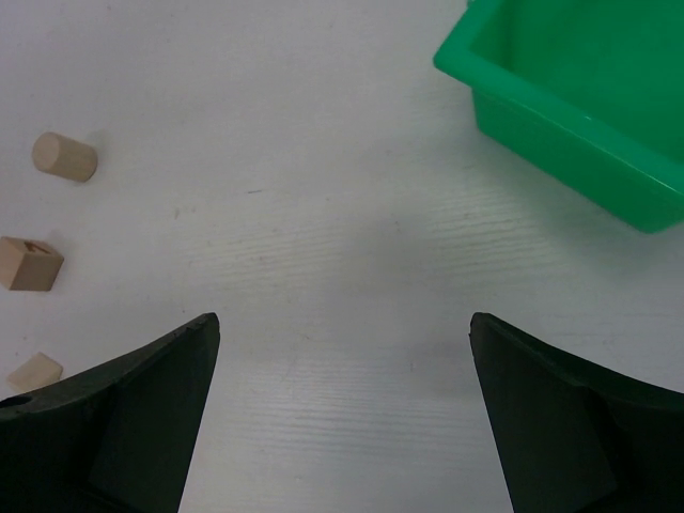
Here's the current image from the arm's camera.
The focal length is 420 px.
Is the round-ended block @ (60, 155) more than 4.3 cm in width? no
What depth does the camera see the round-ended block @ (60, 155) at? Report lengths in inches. 11
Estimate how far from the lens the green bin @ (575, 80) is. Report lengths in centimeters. 21
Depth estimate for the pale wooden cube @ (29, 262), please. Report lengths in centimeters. 30
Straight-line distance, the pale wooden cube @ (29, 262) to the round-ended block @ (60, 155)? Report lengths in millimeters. 79
